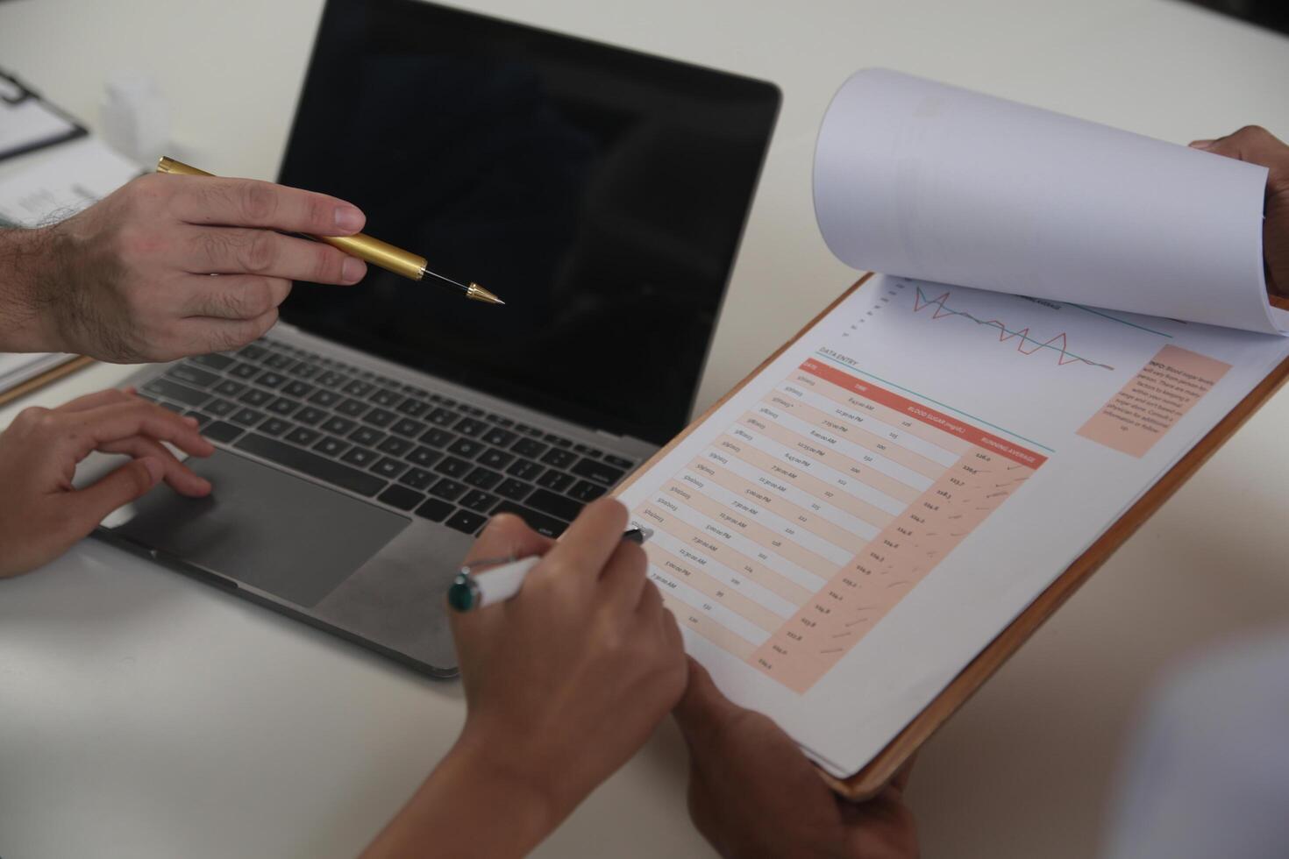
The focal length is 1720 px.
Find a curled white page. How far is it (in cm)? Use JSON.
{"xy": [1039, 205], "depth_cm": 76.2}
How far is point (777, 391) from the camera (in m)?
0.81
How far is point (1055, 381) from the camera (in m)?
0.79
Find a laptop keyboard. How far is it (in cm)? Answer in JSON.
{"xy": [387, 439], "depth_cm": 93.0}
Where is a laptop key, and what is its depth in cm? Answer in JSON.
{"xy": [311, 464], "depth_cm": 91.4}
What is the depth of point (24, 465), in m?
0.86
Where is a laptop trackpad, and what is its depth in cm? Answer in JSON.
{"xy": [265, 528], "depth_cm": 87.2}
